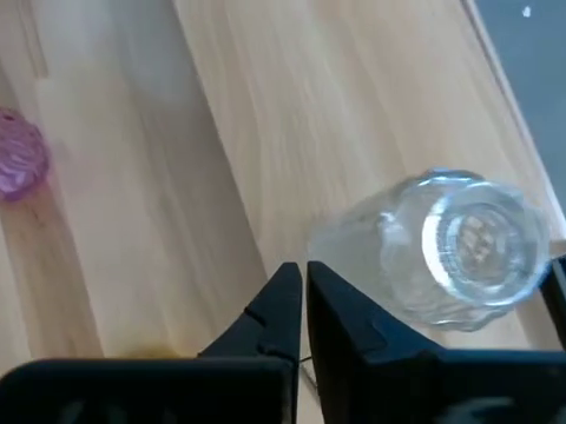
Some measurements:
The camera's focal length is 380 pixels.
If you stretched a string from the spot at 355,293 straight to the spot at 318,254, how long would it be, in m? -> 0.143 m
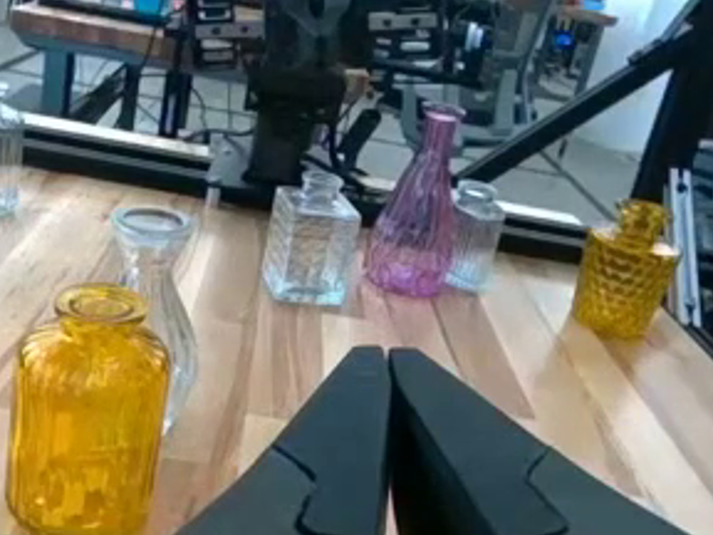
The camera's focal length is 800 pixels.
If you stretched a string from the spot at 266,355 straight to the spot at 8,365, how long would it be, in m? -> 0.150 m
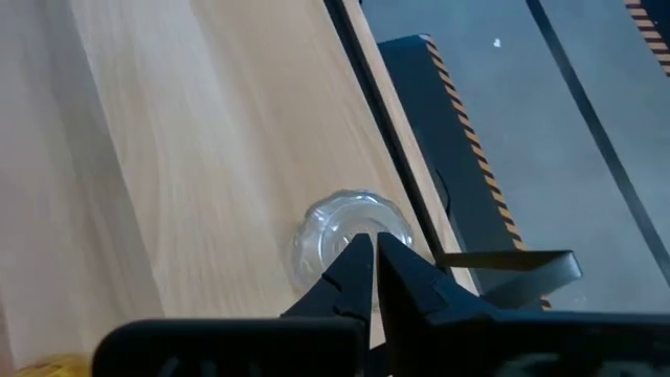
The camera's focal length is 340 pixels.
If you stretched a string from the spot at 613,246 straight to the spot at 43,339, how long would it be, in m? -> 1.710 m
